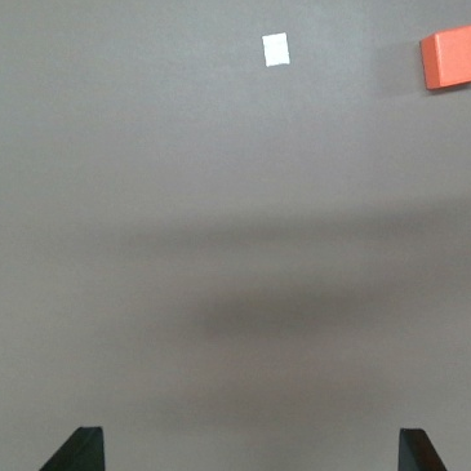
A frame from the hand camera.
Do we move right or left to line up with the red block? Use a full sentence.
The red block lies to the gripper's right.
In the wrist-mounted camera's picture, how far above or below the tool's aim does the red block appear? Use a full sentence.
In the tool frame, the up-or-down offset from the tool line to the red block is 22 centimetres up.
What's the remaining forward stroke to the red block? Use a full sentence.
Counting only the direction the gripper points, the red block is ahead of the jaw tips by 32 centimetres.
